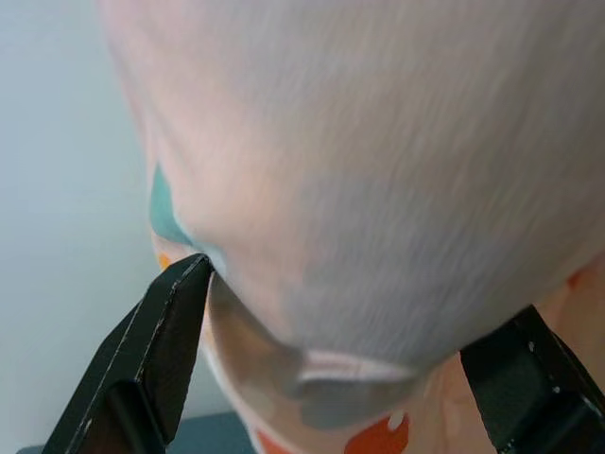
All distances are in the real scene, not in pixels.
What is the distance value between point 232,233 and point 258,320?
0.021 metres

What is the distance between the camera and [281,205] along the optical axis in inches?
2.42

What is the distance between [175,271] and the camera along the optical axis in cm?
7.8

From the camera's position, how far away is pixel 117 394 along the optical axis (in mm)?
66

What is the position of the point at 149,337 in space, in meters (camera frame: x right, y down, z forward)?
(-0.029, 0.021, 0.071)

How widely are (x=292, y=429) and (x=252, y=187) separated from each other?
6.5 cm

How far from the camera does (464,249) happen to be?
0.061 m

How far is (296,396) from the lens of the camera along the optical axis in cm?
8.9

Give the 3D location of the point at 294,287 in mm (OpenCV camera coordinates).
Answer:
(-2, 10, 67)

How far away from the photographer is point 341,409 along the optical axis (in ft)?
0.283

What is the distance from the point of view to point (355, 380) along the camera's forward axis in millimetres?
71

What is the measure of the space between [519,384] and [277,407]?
0.174ft

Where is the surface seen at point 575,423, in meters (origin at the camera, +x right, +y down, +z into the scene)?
(0.049, 0.036, 0.070)

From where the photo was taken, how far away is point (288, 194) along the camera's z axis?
60 mm

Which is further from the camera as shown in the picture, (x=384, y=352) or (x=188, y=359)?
(x=188, y=359)

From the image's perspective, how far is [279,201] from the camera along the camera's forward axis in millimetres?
61

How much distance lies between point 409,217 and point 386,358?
0.026m

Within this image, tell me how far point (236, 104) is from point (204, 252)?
0.034m

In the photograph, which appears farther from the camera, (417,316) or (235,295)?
(235,295)

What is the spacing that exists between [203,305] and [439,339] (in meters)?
0.049

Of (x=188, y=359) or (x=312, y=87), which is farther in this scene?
(x=188, y=359)
